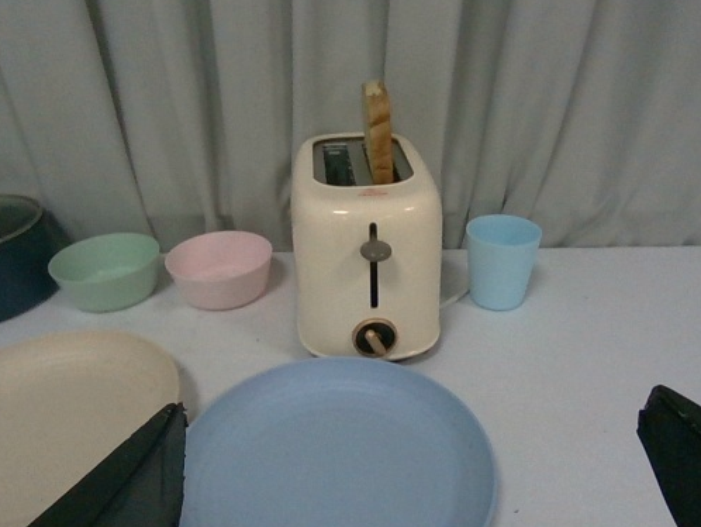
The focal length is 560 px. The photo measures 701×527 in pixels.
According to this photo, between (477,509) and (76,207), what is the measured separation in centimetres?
57.2

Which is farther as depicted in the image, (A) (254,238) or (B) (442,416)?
(A) (254,238)

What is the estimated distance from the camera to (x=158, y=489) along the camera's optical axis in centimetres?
8.7

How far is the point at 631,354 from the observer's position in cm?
53.0

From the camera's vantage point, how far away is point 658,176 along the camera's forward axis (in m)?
0.659

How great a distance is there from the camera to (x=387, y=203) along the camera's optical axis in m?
0.453

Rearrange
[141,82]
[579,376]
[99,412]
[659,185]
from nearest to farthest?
1. [99,412]
2. [579,376]
3. [141,82]
4. [659,185]

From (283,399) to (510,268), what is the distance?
0.263 meters

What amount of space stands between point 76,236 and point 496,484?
58.6cm

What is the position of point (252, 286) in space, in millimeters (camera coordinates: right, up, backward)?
(-108, -26, -617)

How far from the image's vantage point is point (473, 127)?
629 mm

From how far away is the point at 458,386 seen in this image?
1.630 ft

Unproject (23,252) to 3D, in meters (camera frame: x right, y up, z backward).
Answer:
(-0.355, 0.011, -0.601)

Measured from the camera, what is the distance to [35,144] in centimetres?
62.8

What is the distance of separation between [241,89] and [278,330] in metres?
0.255

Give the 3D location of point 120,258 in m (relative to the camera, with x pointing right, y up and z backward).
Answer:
(-0.283, 0.006, -0.685)

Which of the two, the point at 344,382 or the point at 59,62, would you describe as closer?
the point at 344,382

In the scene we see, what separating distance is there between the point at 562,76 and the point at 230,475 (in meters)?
0.497

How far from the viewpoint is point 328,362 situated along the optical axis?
486 mm

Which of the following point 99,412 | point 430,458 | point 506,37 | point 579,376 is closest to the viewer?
point 430,458

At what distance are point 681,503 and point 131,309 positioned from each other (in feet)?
2.003

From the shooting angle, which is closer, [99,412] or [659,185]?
[99,412]

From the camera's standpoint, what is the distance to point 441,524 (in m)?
0.366
